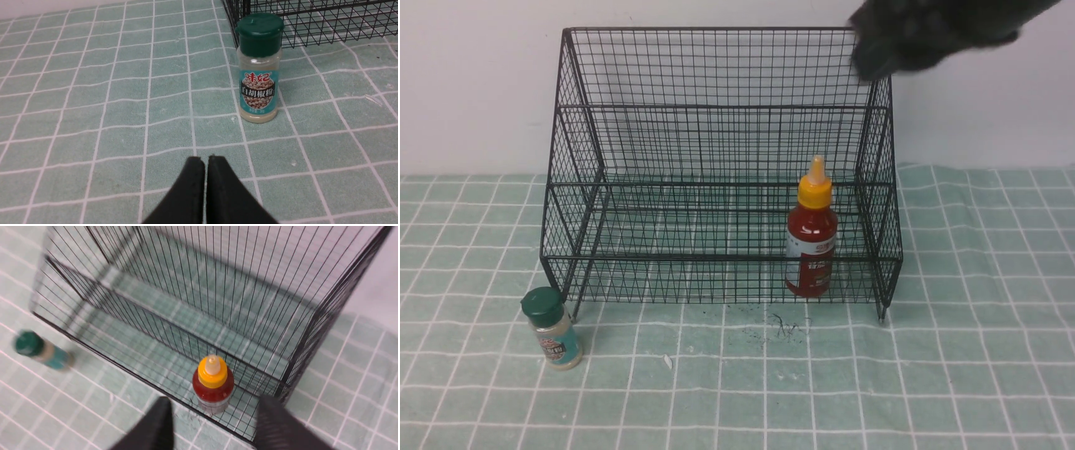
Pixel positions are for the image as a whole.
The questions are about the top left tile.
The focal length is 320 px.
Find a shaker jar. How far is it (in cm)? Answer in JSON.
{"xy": [259, 70], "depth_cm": 26.7}
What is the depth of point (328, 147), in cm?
28.1
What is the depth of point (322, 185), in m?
0.255
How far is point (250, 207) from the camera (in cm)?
8.1
